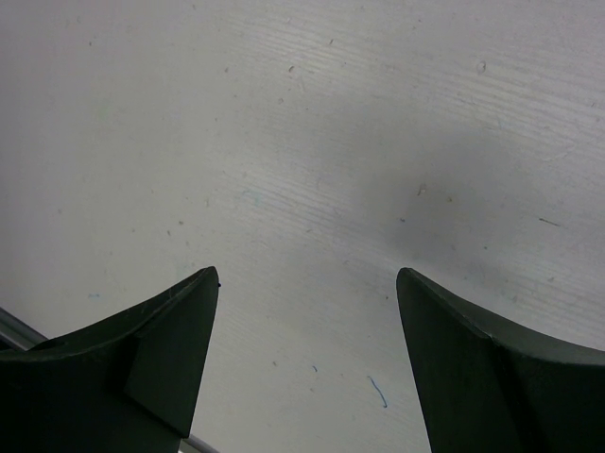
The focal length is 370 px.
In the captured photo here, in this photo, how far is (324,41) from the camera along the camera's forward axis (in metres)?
0.202

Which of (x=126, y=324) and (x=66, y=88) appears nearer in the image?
(x=126, y=324)

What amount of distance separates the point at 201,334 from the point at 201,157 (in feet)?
0.505

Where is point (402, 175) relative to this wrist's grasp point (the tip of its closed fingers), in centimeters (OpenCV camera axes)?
(5.2, -4.9, 5.4)

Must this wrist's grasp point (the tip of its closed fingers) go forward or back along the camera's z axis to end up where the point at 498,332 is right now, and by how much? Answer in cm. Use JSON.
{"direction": "back", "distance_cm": 6.7}

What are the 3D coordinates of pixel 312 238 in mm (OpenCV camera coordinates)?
(1, 4, 233)

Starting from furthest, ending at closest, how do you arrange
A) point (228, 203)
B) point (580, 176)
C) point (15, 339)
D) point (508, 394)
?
point (15, 339), point (228, 203), point (580, 176), point (508, 394)

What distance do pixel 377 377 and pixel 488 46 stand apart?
0.650 feet

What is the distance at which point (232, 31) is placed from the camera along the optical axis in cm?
22.1

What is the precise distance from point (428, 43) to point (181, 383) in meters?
0.185

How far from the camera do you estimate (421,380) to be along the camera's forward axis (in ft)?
0.391

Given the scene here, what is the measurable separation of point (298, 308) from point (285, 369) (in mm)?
51

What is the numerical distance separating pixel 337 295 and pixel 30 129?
29.2 centimetres

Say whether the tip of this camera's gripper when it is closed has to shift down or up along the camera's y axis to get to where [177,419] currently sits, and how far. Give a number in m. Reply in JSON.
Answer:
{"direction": "down", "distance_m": 0.035}

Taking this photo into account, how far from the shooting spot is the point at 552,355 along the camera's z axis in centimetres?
6.3

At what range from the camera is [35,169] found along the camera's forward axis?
0.320m

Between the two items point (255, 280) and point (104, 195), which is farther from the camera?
point (104, 195)

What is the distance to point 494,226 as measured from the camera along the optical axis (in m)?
0.192

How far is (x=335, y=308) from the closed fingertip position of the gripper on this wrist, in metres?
0.097

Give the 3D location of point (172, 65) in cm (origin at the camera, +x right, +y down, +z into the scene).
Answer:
(-9.0, -11.0, 24.2)

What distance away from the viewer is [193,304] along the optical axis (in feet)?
0.387

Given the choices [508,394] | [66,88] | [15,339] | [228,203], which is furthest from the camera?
[15,339]

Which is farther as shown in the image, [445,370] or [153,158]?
[153,158]

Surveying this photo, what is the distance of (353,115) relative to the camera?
0.206m

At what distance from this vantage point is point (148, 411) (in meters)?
0.086

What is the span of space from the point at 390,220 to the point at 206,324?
121mm

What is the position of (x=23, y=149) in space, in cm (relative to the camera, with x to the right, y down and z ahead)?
(-25.0, -7.2, 32.0)
